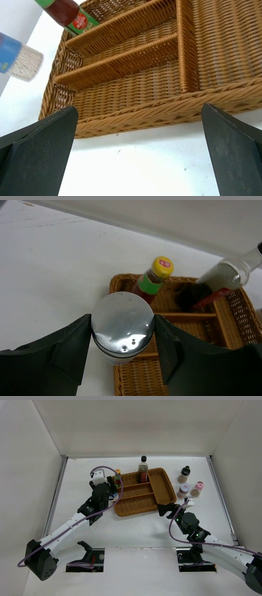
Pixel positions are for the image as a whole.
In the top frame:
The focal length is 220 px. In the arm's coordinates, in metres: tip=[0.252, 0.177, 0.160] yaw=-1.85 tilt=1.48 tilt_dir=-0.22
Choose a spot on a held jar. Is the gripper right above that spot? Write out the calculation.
Held jar: pixel (1, 54)
Where the gripper would land: (211, 155)
Gap right in the image: about -0.241 m
Gap up in the image: about 0.150 m
Image right, in the arm's axes = (cos(yaw), sin(yaw)) = (cos(-1.85), sin(-1.85)) = (-0.276, -0.961)
Image up, in the arm's axes = (-sin(yaw), cos(yaw)) = (0.961, -0.276)
Move = gap right * image right + gap up * image up = -0.241 * (-0.276, -0.961) + 0.150 * (0.961, -0.276) = (0.211, 0.190) m
Target = tip + move = (0.252, 0.177) + (0.211, 0.190) = (0.463, 0.367) m
Distance to move = sqrt(0.211^2 + 0.190^2) = 0.284 m
Lined up (within 0.02 m)? 0.284 >= 0.02, so no
